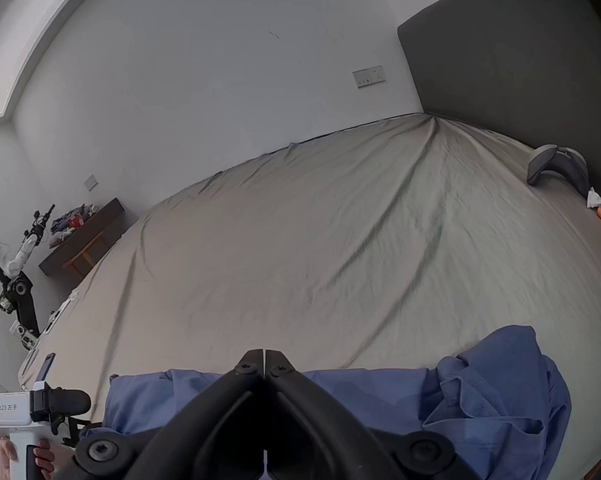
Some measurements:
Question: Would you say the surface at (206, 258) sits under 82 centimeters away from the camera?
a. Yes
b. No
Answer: a.

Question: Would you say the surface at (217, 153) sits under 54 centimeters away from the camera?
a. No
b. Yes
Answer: a.

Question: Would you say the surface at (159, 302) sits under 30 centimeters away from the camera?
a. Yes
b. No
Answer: b.

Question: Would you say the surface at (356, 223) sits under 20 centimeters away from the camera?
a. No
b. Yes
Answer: a.

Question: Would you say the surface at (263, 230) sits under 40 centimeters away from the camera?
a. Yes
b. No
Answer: b.

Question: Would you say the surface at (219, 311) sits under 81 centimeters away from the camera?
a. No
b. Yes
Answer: b.

